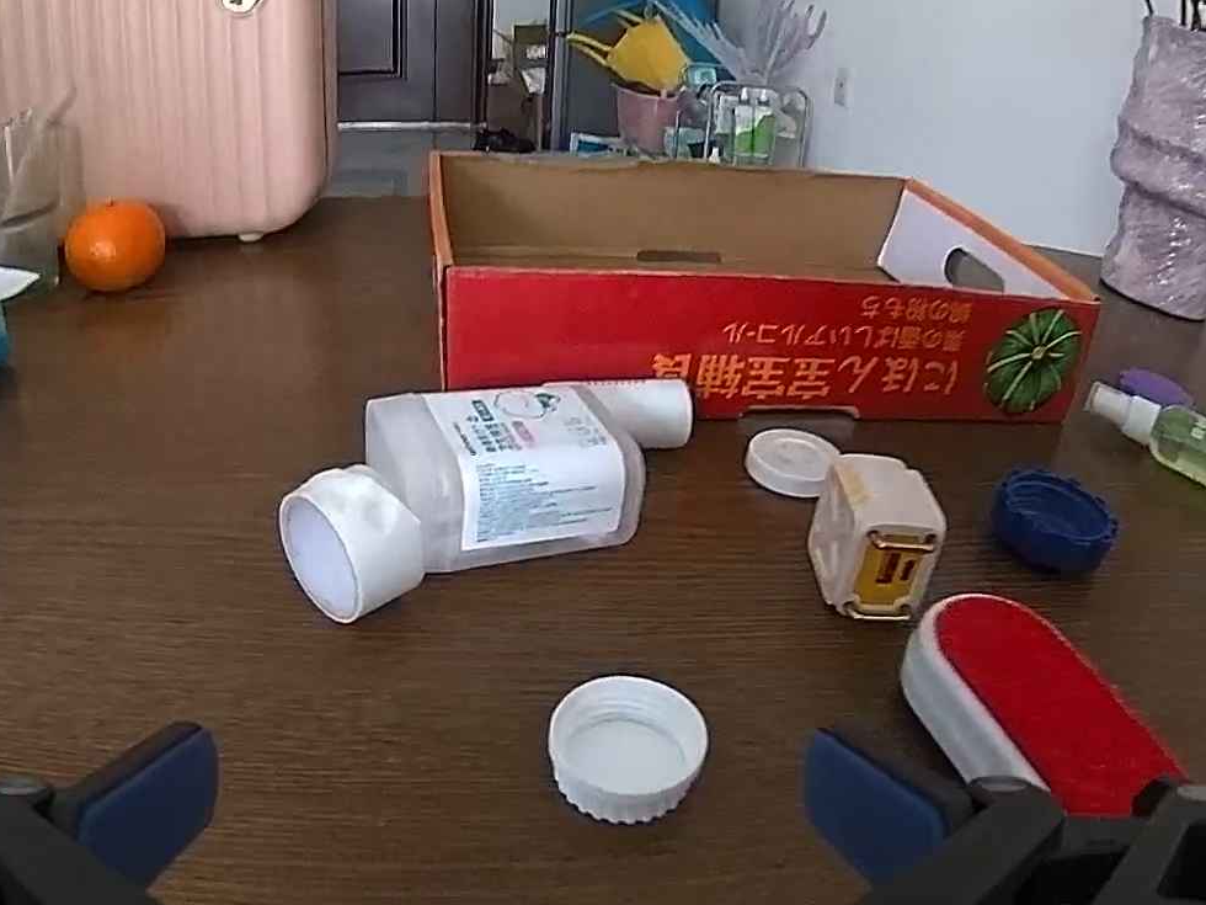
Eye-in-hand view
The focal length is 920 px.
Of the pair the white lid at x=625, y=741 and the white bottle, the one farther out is the white bottle.
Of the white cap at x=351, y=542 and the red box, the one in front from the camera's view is the white cap.
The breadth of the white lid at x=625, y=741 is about 41 mm.
